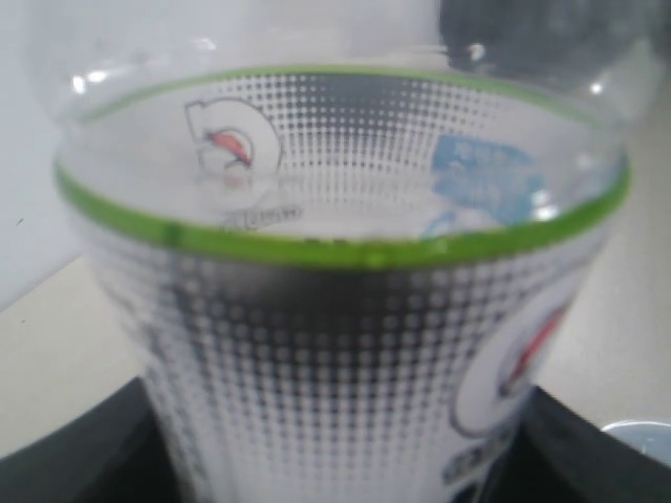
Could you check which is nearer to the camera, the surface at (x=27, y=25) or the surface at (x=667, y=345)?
The closer one is the surface at (x=667, y=345).
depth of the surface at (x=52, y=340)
Roughly 28.7 cm.
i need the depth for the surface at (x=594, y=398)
19.2 cm from the camera.
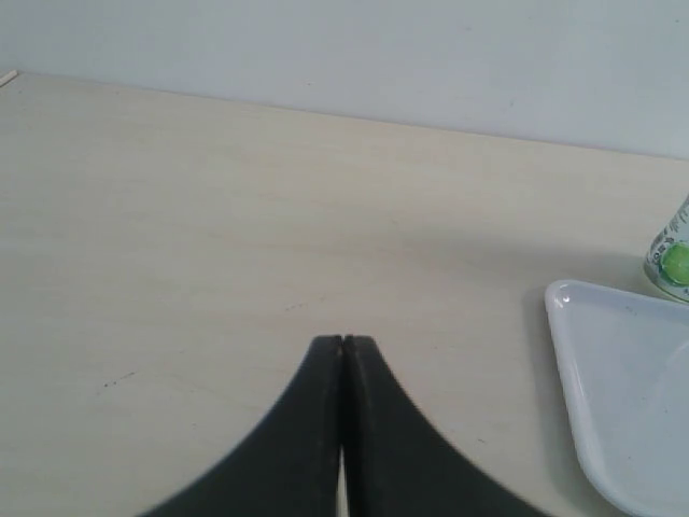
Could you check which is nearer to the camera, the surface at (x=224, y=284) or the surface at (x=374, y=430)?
The closer one is the surface at (x=374, y=430).
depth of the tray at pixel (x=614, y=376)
Roughly 36.9 cm.
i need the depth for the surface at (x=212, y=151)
55.6 cm from the camera.
